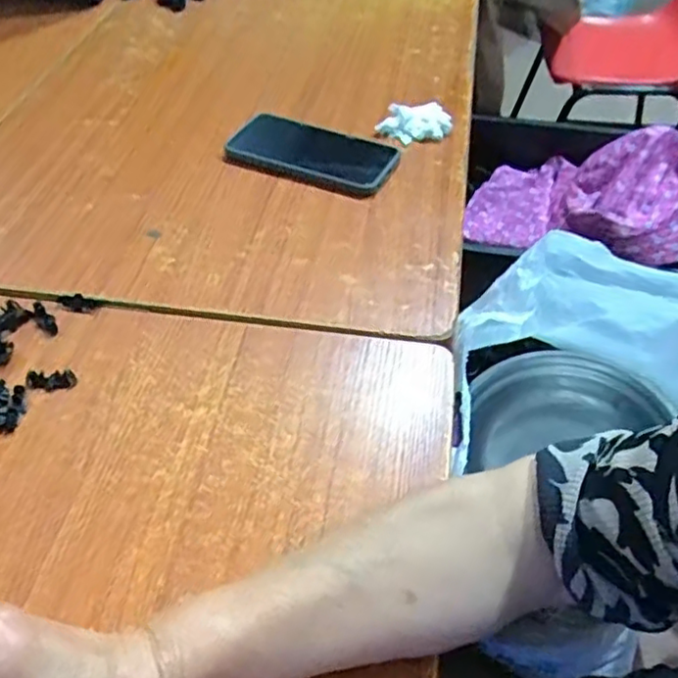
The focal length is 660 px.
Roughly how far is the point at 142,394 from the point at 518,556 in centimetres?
27.2

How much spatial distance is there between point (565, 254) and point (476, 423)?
191 mm

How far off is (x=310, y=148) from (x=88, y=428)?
0.355 metres

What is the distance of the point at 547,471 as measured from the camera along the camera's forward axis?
13.09 inches

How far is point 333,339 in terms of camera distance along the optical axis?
0.489 m

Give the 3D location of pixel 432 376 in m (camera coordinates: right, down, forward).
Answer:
(0.066, 0.027, 0.462)

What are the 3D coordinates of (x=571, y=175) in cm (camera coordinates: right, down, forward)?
(44.5, -31.2, 125.4)

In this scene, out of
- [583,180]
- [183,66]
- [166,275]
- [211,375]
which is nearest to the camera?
[211,375]

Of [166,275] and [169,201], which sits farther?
[169,201]

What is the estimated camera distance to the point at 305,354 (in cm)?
47.7

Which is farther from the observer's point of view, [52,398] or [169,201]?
[169,201]

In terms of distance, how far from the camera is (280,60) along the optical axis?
0.825 m

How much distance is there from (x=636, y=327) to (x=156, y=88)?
1.971ft

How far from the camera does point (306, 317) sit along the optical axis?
19.81 inches

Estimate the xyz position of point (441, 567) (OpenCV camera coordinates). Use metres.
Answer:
(0.050, 0.112, 0.322)

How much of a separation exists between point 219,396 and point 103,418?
79 mm

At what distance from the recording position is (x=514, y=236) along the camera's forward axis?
1.178 meters

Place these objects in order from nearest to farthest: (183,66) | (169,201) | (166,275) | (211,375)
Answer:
(211,375) → (166,275) → (169,201) → (183,66)

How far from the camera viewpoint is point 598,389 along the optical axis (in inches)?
25.26

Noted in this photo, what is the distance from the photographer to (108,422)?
1.459ft

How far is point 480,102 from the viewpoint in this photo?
4.638ft

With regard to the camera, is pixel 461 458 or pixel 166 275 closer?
pixel 461 458
